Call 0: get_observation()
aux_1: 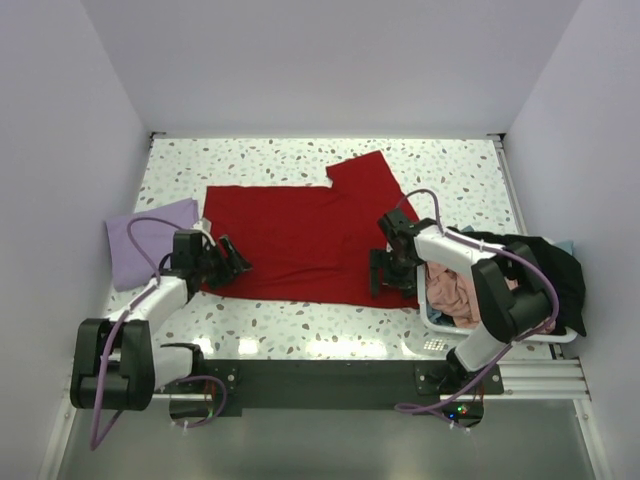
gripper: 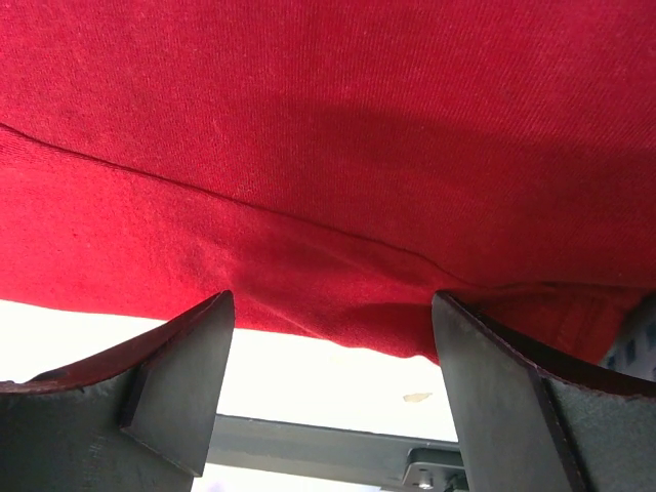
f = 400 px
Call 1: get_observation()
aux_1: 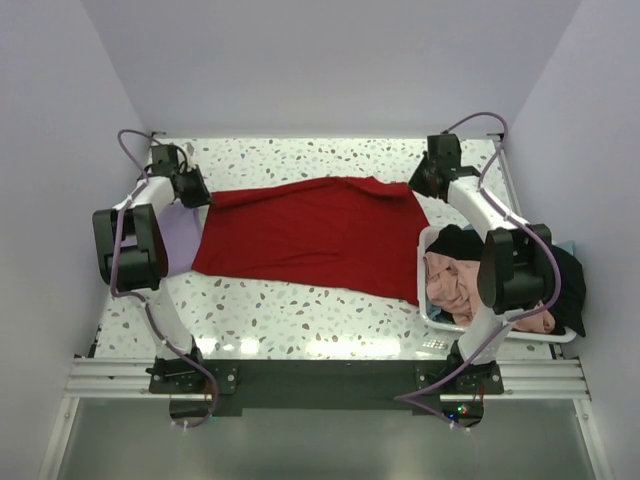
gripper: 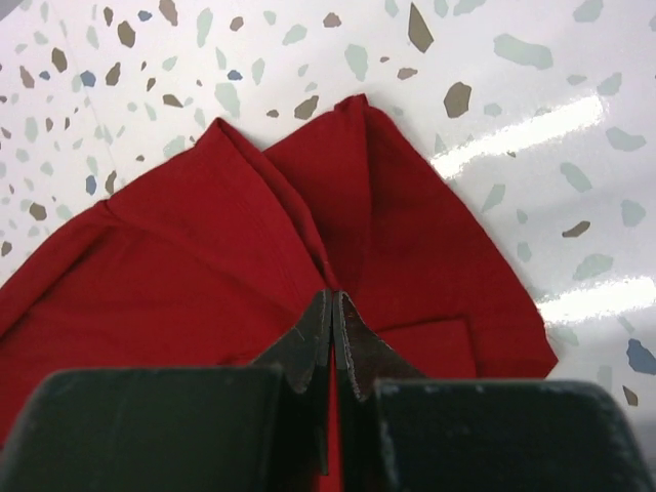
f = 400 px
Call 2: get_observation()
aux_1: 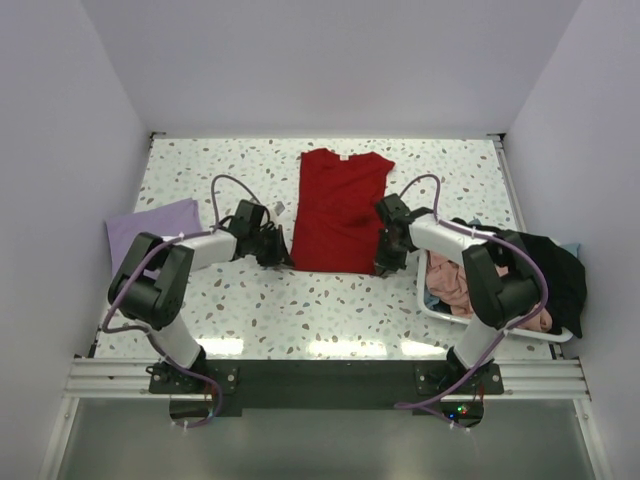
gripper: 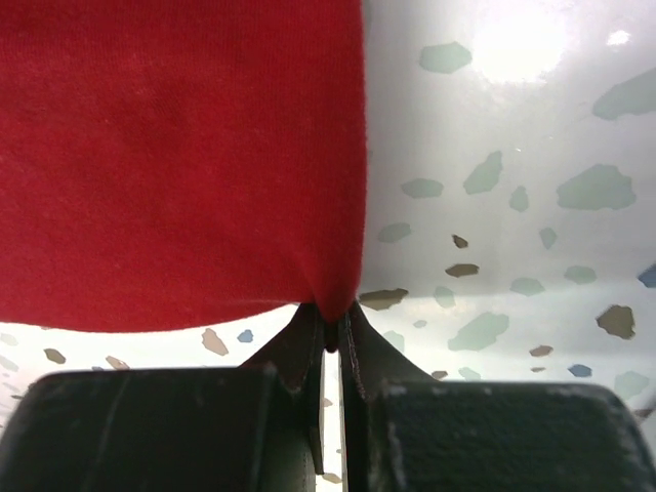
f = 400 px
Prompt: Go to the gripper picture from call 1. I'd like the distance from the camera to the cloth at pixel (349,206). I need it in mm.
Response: I'd estimate 246 mm.

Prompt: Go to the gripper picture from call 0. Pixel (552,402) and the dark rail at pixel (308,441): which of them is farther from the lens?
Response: Probably the dark rail at pixel (308,441).

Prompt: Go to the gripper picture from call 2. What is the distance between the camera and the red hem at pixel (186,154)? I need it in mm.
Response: Close to 112 mm.

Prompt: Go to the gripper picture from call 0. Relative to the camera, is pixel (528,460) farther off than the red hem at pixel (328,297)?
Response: no

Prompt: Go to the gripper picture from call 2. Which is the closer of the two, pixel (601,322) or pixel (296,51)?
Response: That's pixel (296,51).

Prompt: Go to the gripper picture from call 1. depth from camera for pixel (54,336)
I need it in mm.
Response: The depth is 364 mm.

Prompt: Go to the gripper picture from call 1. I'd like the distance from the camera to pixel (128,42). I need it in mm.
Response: Roughly 289 mm from the viewpoint.

